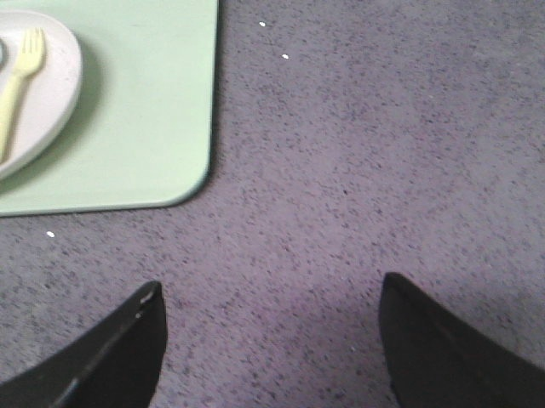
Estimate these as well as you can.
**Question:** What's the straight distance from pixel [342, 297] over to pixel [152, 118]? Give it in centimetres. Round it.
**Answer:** 21 centimeters.

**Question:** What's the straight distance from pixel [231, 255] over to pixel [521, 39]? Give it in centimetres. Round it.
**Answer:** 30 centimeters.

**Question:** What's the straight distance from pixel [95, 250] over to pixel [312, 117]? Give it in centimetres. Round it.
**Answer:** 19 centimeters.

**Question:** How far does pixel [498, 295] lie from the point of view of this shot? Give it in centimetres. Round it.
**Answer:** 26 centimeters.

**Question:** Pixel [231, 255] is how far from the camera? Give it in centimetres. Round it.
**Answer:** 29 centimeters.

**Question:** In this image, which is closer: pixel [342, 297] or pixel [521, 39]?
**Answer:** Pixel [342, 297].

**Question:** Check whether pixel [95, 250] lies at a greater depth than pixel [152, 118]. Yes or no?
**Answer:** No.

